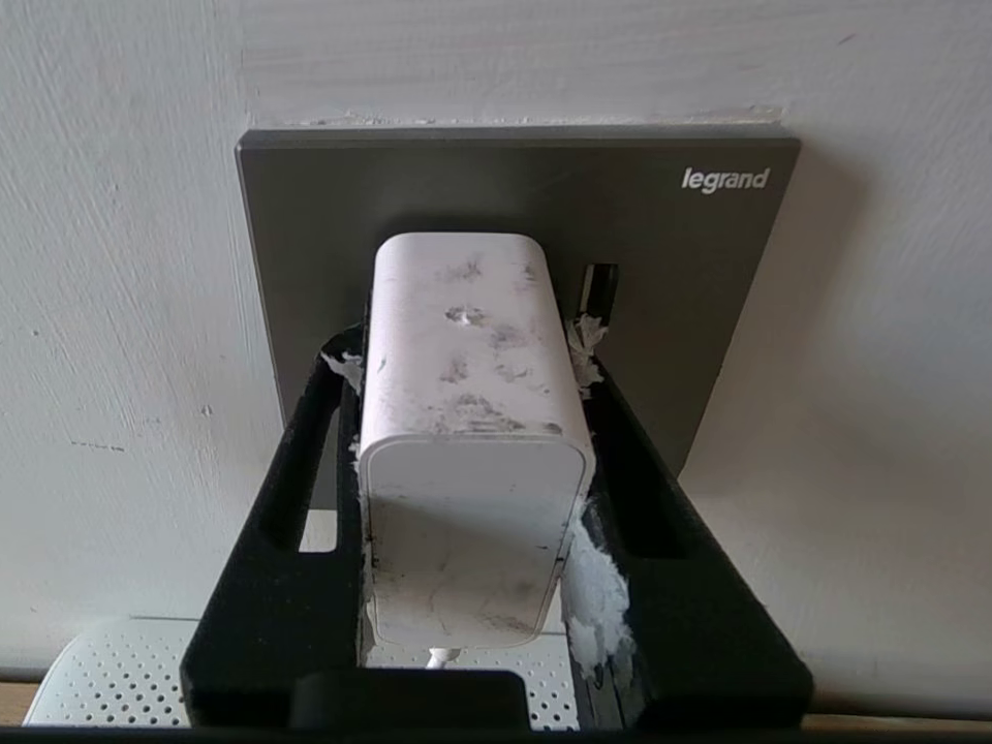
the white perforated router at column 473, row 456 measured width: 29 millimeters
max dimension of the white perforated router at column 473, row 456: 67 millimeters
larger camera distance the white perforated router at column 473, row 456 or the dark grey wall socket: The dark grey wall socket
